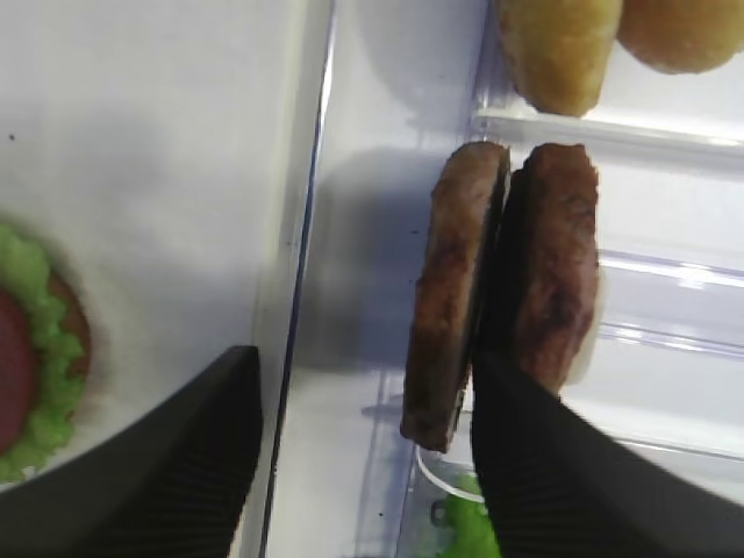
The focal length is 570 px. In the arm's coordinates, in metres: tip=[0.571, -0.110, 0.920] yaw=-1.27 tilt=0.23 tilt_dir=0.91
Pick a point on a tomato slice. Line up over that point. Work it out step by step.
Tomato slice: at (19, 365)
Going straight down, the gripper lands at: (406, 275)
Error right in the picture ≈ -0.141 m
Error up in the picture ≈ -0.032 m
Picture right, in the arm's axes = (cos(yaw), sin(yaw)) = (cos(-1.27), sin(-1.27)) = (0.296, -0.955)
Picture up, in the arm's axes = (-sin(yaw), cos(yaw)) = (0.955, 0.296)
Move = error right × picture right + error up × picture up = -0.141 × (0.296, -0.955) + (-0.032) × (0.955, 0.296) = (-0.072, 0.125) m
Target = tip + move = (0.571, -0.110) + (-0.072, 0.125) = (0.499, 0.015) m
Length of the move = √((-0.072)² + 0.125²) = 0.144 m
Lined up before the move (within 0.02 m)? 0.144 ≥ 0.02, so no
